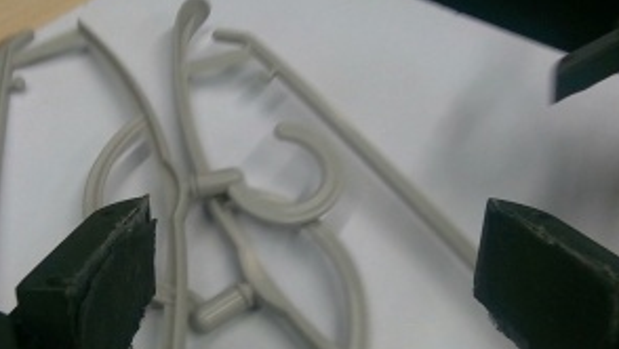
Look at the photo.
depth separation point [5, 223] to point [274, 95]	10 cm
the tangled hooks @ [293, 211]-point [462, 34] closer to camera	the tangled hooks @ [293, 211]
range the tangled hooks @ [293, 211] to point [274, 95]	12 cm
